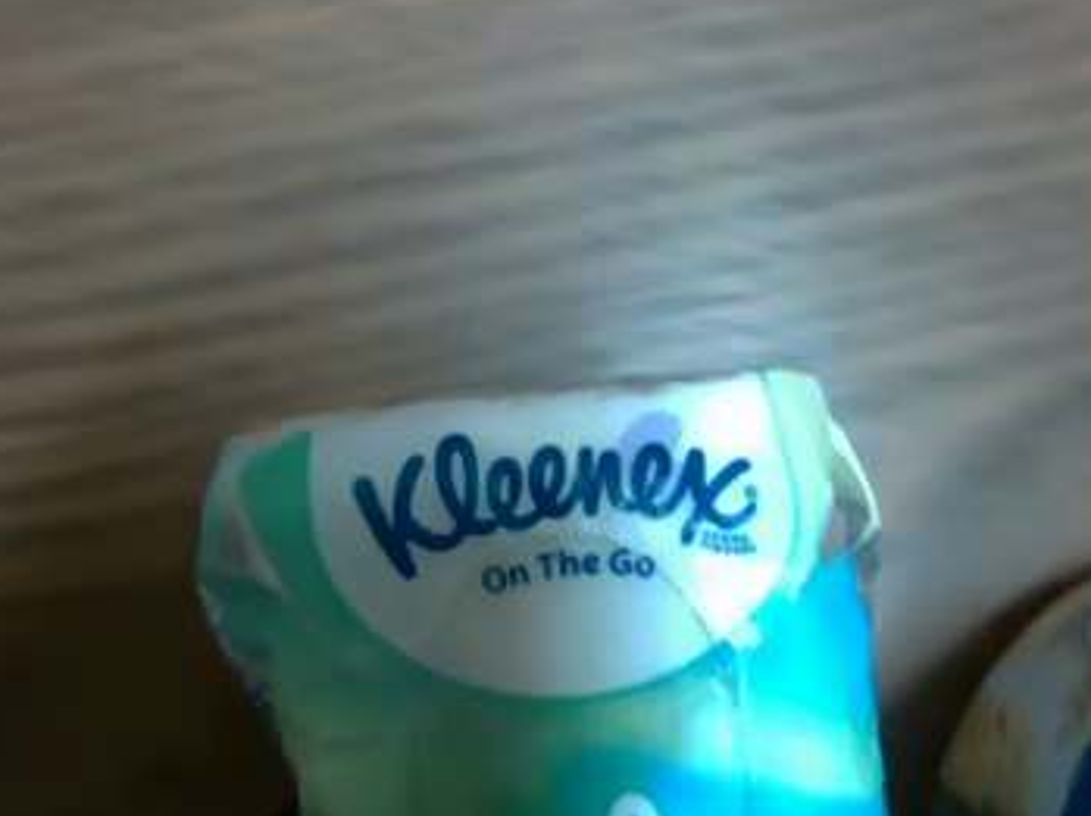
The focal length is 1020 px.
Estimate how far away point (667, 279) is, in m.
0.107
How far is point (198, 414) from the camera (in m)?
0.101
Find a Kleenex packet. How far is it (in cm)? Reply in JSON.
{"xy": [567, 711], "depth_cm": 6.6}
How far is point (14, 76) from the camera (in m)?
0.101
